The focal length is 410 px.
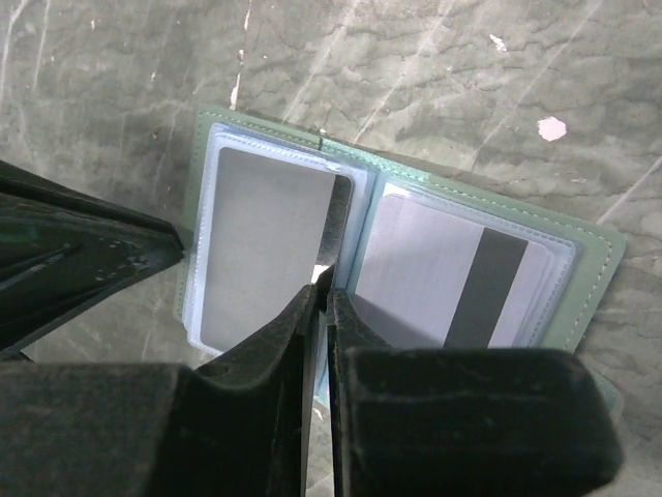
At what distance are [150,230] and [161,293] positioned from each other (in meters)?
0.049

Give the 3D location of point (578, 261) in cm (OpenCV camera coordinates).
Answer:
(7.2, 0.5, 12.1)

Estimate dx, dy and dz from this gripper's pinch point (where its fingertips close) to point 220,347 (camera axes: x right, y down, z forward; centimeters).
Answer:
(-4.9, 2.9, 3.2)

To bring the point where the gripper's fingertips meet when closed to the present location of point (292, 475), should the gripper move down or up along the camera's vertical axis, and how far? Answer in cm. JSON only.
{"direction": "down", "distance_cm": 2.7}

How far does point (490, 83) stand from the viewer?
0.122 m

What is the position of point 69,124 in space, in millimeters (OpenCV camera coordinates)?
(-145, -65, 217)

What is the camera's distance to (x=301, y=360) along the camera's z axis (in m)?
0.093

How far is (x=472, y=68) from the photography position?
0.407 feet

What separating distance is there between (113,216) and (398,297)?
0.118 meters

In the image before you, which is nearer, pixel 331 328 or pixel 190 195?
pixel 331 328

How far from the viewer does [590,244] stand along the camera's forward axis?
4.66 inches

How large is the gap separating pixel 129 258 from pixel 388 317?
109 millimetres

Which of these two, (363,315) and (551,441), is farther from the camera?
(363,315)

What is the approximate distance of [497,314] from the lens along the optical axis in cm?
12.9

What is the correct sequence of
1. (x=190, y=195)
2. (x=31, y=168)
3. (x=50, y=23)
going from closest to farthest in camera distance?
(x=190, y=195), (x=50, y=23), (x=31, y=168)

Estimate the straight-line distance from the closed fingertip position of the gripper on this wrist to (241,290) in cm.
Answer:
4.2

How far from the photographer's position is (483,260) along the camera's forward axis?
5.02 inches

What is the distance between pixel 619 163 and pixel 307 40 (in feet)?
0.356

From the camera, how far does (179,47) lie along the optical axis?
0.173 m

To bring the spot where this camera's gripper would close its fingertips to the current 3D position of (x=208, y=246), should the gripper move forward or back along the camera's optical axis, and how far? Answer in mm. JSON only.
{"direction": "forward", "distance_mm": 23}

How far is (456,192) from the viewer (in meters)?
0.133

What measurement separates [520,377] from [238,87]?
6.31 inches

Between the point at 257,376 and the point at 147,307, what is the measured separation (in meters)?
0.170

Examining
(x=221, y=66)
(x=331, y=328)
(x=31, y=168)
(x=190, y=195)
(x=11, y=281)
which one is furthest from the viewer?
(x=31, y=168)

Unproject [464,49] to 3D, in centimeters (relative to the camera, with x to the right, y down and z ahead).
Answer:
(3.9, -6.0, 12.4)

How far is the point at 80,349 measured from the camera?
10.02 inches

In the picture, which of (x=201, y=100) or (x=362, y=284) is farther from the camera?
(x=201, y=100)
